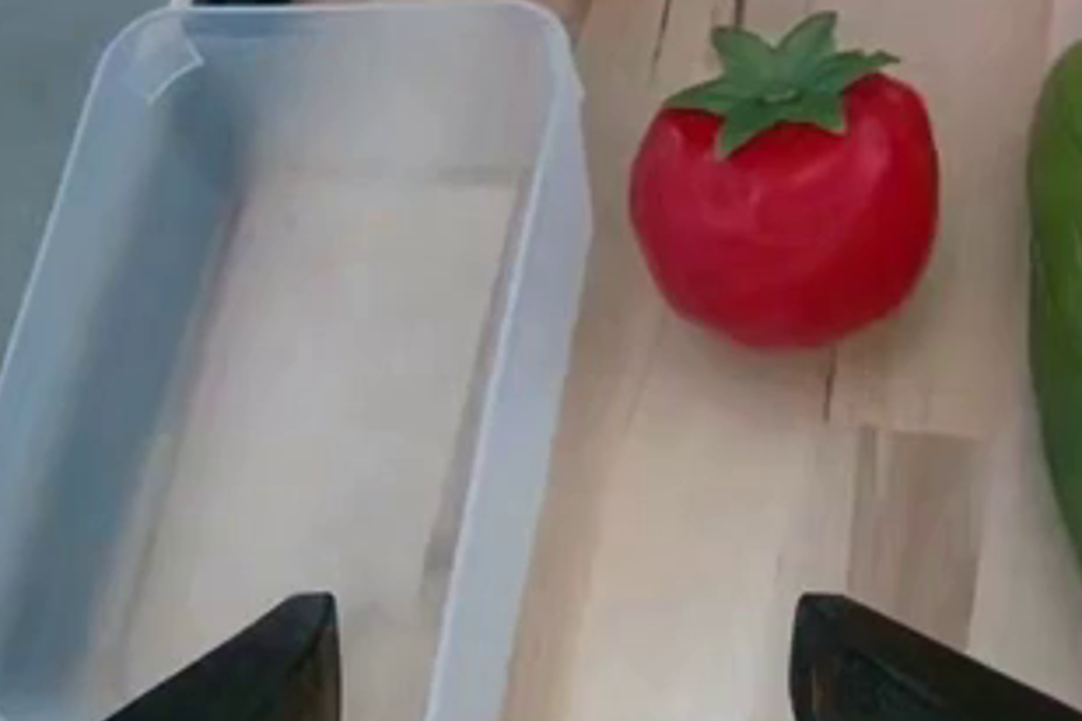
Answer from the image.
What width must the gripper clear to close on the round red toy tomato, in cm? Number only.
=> 6
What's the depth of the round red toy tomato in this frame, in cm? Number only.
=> 23
